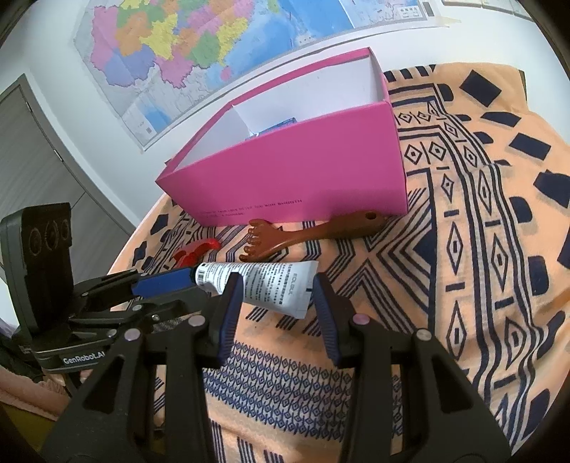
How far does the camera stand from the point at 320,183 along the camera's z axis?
17.8cm

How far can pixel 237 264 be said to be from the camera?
6.03 inches

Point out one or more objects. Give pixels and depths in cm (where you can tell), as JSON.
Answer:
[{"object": "white tube", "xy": [271, 281], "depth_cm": 13.2}, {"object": "open pink box", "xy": [303, 171], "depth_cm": 17.3}, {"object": "brown wooden scratcher", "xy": [285, 239], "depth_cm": 21.2}, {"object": "cloth", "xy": [481, 232]}, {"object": "grey door", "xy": [36, 171]}, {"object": "blue-and-white carton", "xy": [281, 125]}]

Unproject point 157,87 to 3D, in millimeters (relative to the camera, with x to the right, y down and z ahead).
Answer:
(-323, -372, 450)

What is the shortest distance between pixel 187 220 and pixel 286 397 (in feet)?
1.109

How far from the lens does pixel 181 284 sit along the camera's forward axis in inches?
6.59

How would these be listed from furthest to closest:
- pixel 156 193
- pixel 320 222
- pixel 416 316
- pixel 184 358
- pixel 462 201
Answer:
1. pixel 156 193
2. pixel 320 222
3. pixel 462 201
4. pixel 416 316
5. pixel 184 358

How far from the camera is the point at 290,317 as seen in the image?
0.536ft

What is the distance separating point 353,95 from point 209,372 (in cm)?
42.1

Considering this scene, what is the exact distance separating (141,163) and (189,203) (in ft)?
2.312

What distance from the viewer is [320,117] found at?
0.425 ft

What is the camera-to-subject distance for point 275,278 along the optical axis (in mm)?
132

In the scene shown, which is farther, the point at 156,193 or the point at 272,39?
the point at 156,193

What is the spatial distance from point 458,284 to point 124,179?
1292mm

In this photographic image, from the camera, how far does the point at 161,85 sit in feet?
1.455

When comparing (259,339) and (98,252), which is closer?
(259,339)

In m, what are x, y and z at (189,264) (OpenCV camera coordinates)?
(-0.109, 0.052, 0.258)

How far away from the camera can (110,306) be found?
143 millimetres
